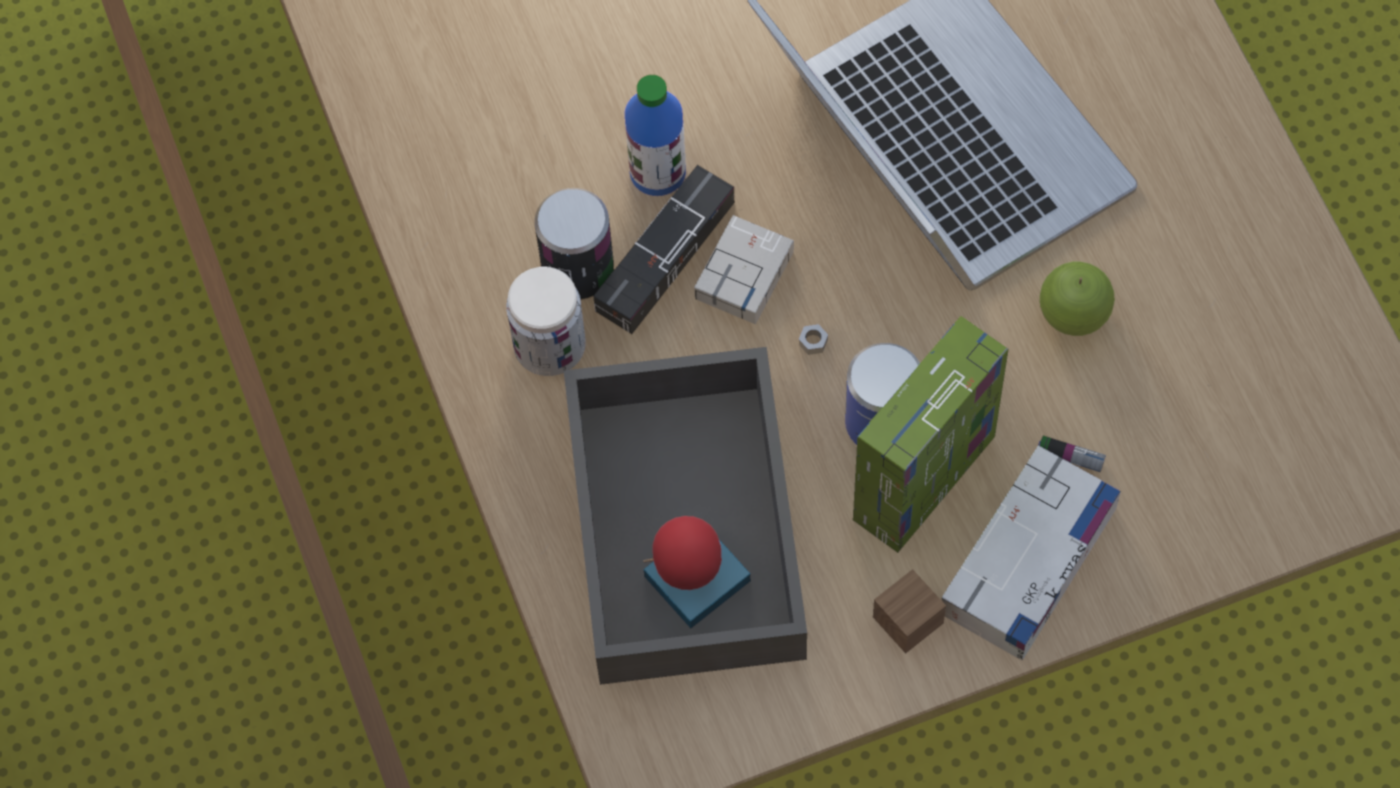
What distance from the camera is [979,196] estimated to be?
3.163m

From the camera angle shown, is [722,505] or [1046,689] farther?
[1046,689]

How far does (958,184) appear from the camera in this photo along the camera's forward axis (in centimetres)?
316.8

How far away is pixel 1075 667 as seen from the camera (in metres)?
3.692

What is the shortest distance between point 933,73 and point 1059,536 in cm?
54.5

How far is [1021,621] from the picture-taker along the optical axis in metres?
2.934

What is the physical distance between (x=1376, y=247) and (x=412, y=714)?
134.6cm

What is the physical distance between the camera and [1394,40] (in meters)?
4.042

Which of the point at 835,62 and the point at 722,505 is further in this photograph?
the point at 835,62

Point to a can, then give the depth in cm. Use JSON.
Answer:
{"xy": [575, 238], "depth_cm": 304.3}

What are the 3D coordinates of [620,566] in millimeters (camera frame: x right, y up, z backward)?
(-77, -168, -3012)

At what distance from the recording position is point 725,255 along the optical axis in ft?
10.250

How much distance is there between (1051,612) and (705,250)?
1.705 feet

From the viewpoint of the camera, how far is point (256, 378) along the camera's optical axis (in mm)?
2873

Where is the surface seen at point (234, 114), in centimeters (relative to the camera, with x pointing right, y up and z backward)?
(-60.7, 36.5, -403.6)

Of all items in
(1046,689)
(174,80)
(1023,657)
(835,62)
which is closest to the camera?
(1023,657)

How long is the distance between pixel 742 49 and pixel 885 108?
169 mm

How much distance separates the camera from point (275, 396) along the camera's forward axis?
3865 mm
